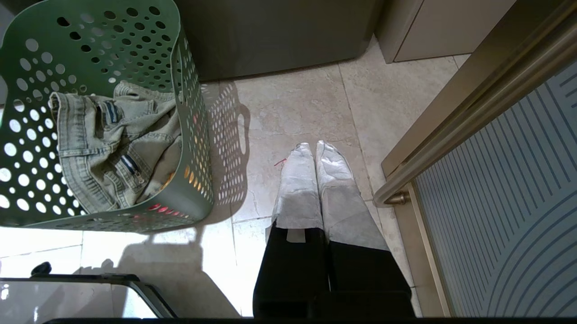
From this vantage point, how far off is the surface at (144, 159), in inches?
Around 22.5 in.
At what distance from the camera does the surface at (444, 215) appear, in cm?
Around 48.5 cm.
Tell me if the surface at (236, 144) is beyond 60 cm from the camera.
Yes.
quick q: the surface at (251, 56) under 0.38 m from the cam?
No.
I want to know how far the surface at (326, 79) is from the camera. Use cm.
Around 78.4 cm.
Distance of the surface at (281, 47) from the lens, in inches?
Around 27.2 in.
